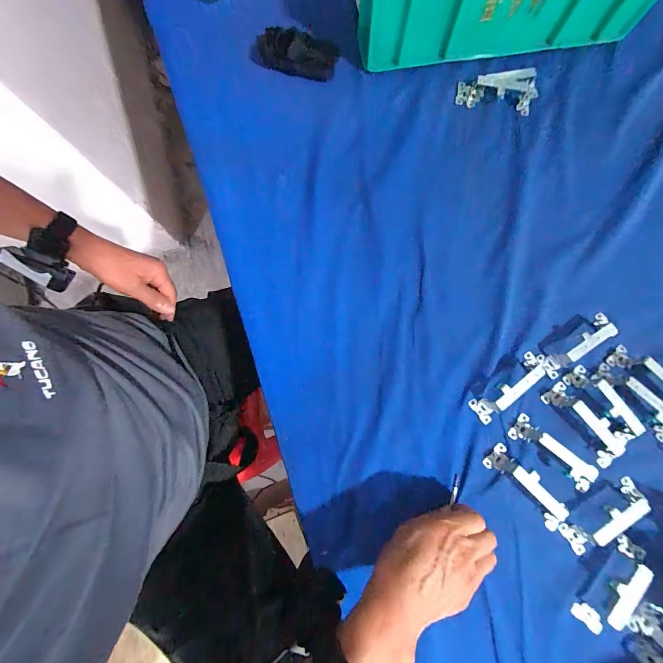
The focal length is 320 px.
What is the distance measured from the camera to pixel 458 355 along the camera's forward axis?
1.320 ft

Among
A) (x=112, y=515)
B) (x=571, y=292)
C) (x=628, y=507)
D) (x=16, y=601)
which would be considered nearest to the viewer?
(x=16, y=601)

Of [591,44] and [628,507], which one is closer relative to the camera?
[628,507]

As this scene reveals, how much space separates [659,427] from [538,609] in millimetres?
261

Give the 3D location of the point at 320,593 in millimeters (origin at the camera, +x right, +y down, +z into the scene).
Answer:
(-13, 328, 401)

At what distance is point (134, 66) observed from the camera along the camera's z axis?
1.13 m

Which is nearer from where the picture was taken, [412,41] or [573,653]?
[573,653]

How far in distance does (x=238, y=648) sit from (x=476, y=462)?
13.30 inches

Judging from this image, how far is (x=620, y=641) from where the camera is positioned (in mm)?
352

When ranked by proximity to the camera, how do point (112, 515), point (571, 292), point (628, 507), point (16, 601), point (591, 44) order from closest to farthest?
point (16, 601)
point (112, 515)
point (628, 507)
point (571, 292)
point (591, 44)

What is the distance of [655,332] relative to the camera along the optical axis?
1.347ft

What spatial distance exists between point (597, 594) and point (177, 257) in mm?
1295

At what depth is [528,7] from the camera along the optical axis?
0.41 m

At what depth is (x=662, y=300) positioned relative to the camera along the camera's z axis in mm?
422

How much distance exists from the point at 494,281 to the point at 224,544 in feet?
1.70

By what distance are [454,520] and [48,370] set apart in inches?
14.57

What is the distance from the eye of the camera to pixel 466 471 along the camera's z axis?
1.252 feet

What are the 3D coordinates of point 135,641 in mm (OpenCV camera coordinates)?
(-570, 904, 943)

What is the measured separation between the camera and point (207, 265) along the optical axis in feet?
4.01

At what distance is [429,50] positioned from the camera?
448 millimetres

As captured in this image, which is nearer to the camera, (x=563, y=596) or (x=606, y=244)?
(x=563, y=596)

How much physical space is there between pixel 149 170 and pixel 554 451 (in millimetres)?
1476

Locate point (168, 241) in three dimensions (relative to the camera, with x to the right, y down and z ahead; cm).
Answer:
(-57.7, -32.1, 113.4)
